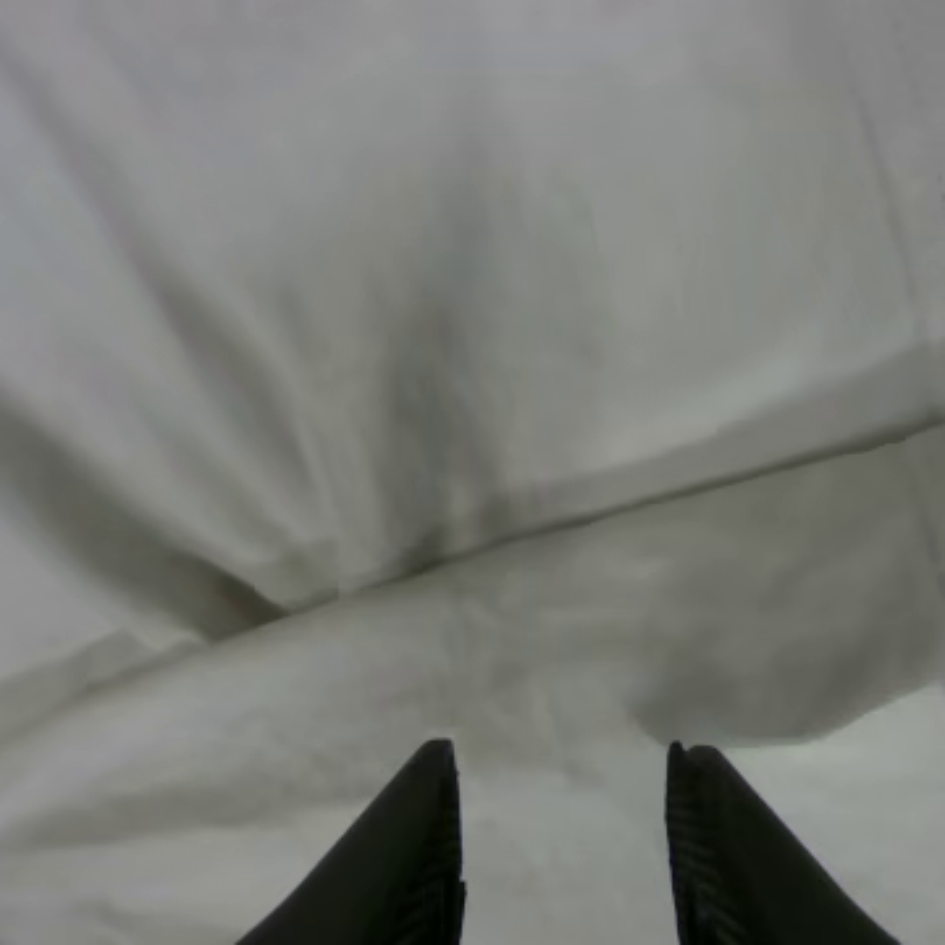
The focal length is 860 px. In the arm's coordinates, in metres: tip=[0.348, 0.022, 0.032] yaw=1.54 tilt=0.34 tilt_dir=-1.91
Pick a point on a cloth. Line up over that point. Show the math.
Cloth: pixel (271, 297)
Where the gripper would land: (671, 608)
Offset right in the picture ~ -0.069 m
Offset up in the picture ~ 0.044 m
Picture right, in the arm's axes = (cos(yaw), sin(yaw)) = (cos(1.54), sin(1.54)) = (0.031, 1.000)
Picture up, in the arm's axes = (-sin(yaw), cos(yaw)) = (-1.000, 0.031)
Move = offset right * picture right + offset up * picture up = -0.069 * (0.031, 1.000) + 0.044 * (-1.000, 0.031) = (-0.046, -0.068) m
Target = tip + move = (0.348, 0.022) + (-0.046, -0.068) = (0.302, -0.046) m
Length of the move = sqrt((-0.046)**2 + (-0.068)**2) = 0.082 m
Lined up to begin with (within 0.02 m)? 0.082 >= 0.02, so no
